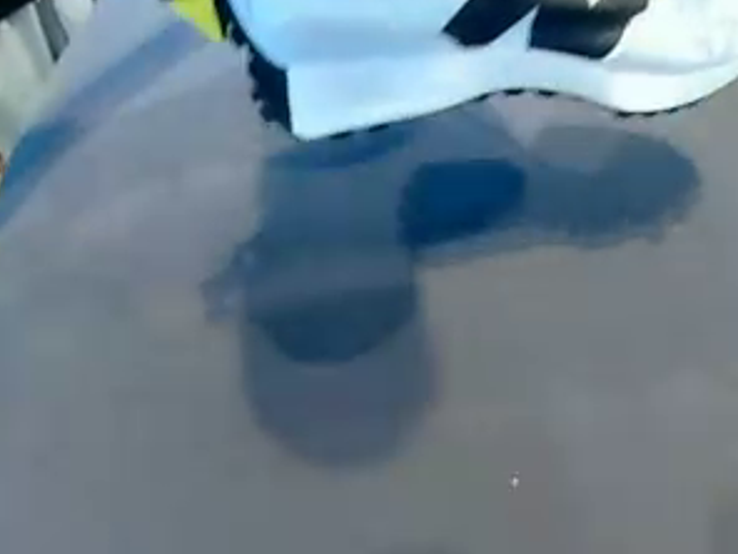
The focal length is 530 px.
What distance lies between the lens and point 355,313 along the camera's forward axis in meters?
0.294

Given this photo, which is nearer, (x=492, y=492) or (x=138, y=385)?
(x=492, y=492)

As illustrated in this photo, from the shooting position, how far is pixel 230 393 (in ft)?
0.902

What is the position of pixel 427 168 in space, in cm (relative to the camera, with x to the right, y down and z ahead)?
(3.8, -7.5, 35.3)

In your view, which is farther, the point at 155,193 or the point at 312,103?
the point at 155,193

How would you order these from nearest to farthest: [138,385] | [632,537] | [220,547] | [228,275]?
[632,537]
[220,547]
[138,385]
[228,275]

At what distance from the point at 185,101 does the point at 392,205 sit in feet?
0.787

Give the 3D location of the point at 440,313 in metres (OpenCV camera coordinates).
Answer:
(0.039, 0.020, 0.288)

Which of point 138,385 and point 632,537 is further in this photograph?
point 138,385

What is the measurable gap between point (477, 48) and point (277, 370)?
0.190 m

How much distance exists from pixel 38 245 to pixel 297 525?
313 mm

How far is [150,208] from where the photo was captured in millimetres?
366

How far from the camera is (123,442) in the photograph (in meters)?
0.266

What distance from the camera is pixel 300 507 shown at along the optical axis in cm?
23.6

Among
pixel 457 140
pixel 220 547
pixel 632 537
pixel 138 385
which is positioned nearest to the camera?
pixel 632 537

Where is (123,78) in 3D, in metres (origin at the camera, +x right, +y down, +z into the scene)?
(-0.260, -0.226, 0.493)

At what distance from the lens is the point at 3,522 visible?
24.6cm

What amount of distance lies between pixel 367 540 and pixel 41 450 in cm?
21.4

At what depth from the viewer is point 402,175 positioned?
1.152ft

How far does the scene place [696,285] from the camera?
0.936ft

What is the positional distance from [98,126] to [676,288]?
19.67 inches

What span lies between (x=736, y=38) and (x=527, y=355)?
20.6 centimetres

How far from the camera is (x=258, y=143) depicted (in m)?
0.388
